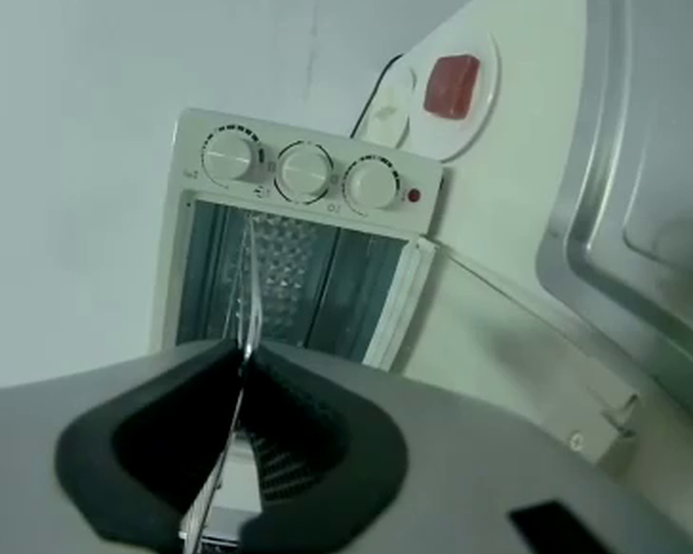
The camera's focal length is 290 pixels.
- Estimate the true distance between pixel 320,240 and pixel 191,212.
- It's about 28.9 centimetres.
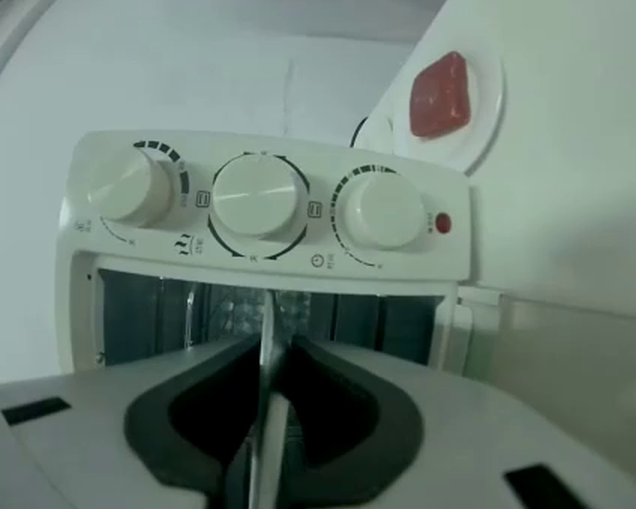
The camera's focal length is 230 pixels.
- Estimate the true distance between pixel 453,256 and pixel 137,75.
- It's about 66.7 centimetres.
